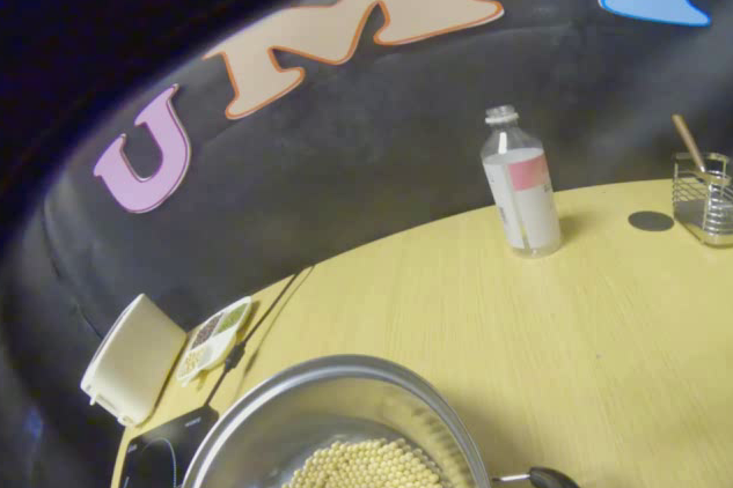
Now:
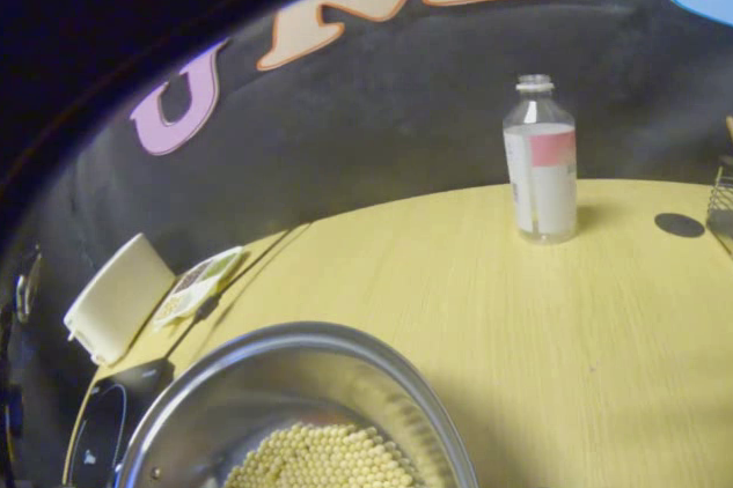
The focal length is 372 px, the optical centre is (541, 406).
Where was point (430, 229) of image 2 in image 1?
[429, 258]
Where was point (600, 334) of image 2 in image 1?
[600, 331]
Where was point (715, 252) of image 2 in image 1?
[686, 241]
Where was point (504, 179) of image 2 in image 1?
[489, 204]
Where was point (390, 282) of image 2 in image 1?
[405, 310]
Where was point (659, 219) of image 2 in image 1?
[632, 218]
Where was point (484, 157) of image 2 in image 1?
[464, 183]
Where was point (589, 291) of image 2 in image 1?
[584, 295]
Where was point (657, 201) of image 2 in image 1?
[627, 202]
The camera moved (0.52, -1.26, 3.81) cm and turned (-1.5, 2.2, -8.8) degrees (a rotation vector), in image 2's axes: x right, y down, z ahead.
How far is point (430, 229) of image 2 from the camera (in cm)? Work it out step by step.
In image 1: (429, 258)
Lens distortion: too large to triangulate
Depth by eye ~ 35.9 cm
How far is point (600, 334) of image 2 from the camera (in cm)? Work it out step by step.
In image 1: (600, 331)
Lens distortion: too large to triangulate
Depth by eye ~ 25.9 cm
